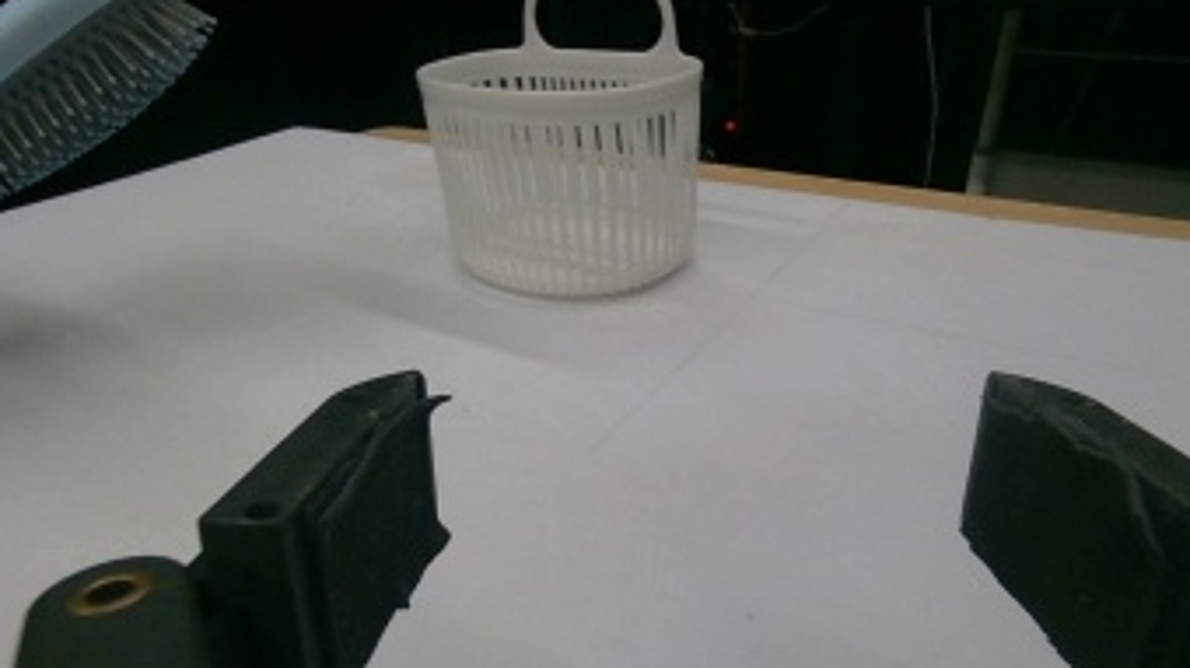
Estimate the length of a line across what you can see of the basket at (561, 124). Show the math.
Physical span ≈ 12.0 cm
Edges: (432, 138), (698, 138)
Span in pixels = 698 − 432 = 266 px
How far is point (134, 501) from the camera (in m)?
0.24
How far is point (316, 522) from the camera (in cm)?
7.0
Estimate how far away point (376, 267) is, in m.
0.40
